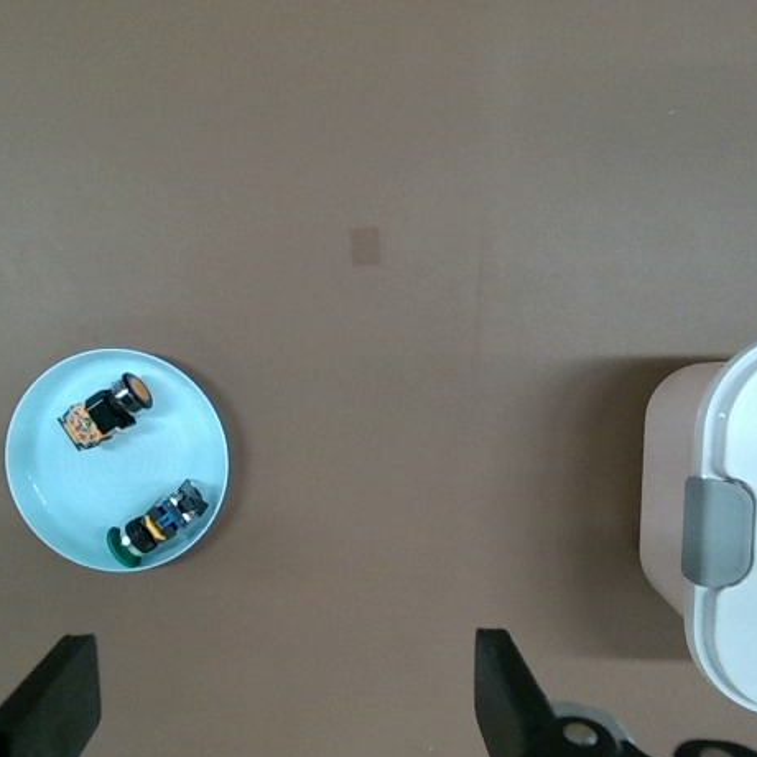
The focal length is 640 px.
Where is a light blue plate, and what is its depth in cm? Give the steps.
Pixel: (71, 492)
Edge pixels: (37, 380), (196, 539)
Size in pixels = sqrt((196 - 37)**2 + (539 - 380)**2) = 225 px
Real size ~ 18.6 cm
Depth = focal length * real size / size in pixels = 640 * 18.6 / 225 = 52.9 cm
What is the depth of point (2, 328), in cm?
53.4
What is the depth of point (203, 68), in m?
0.51
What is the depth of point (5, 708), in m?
0.12
